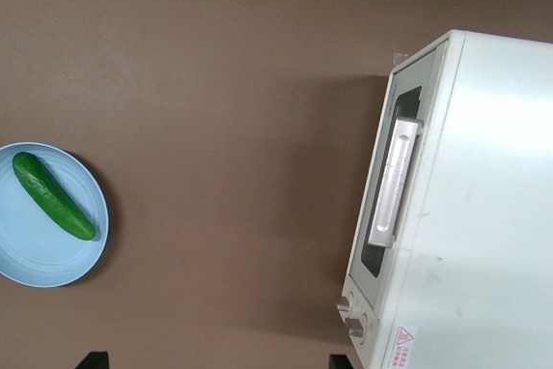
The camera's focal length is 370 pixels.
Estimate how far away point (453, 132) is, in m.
0.353
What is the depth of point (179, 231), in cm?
59.4
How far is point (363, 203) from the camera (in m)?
0.560
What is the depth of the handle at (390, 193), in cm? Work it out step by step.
True size ≈ 13.4 cm
Opposite edges: (377, 246), (409, 118)
Size in the image = √((409 − 377)² + (246 − 118)²) = 132 px
Distance = focal length × true size ÷ size in the image = 370 × 13.4 ÷ 132 = 37.6 cm
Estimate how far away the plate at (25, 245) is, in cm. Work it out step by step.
True size ≈ 22.9 cm
Opposite edges: (36, 143), (36, 286)
Size in the image = 286 − 143 = 143 px
Distance = focal length × true size ÷ size in the image = 370 × 22.9 ÷ 143 = 59.3 cm
